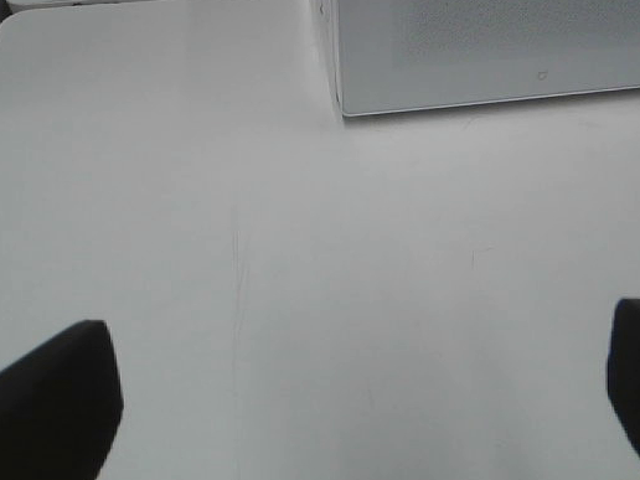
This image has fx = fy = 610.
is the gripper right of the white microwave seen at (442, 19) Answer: No
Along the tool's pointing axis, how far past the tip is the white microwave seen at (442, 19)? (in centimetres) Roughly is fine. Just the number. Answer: 38
